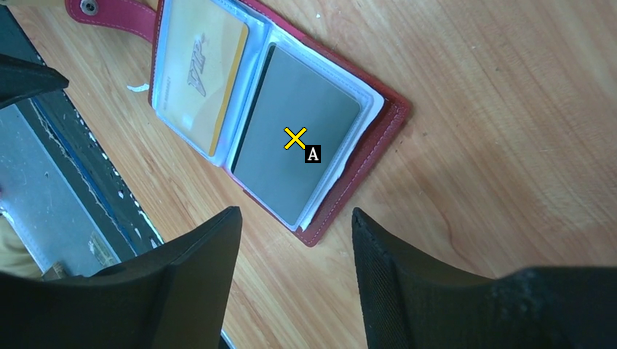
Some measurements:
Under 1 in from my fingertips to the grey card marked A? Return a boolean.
false
